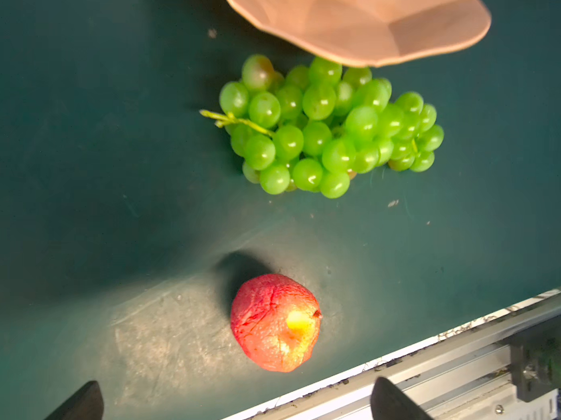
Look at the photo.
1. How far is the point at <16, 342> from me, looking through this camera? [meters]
Approx. 0.137m.
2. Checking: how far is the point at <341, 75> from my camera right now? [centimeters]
Approx. 17.3cm.
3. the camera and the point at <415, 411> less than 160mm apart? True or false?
True.
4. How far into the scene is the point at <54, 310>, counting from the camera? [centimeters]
Approx. 14.5cm.
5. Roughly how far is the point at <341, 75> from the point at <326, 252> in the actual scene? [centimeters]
Approx. 11.9cm.
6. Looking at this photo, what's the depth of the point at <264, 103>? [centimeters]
Approx. 15.5cm.
